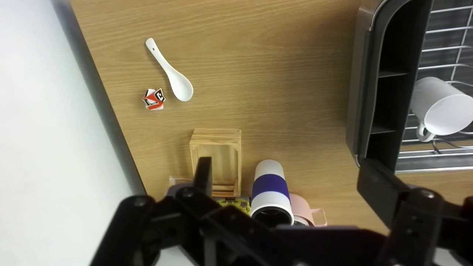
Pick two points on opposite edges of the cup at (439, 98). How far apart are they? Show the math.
True span: about 10.5 cm
Endpoints: (434, 76), (449, 134)
Span in the image = sqrt((449 - 434)^2 + (134 - 76)^2) = 60 px
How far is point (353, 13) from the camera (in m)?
0.485
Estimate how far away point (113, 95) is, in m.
0.600
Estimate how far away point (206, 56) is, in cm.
54.0
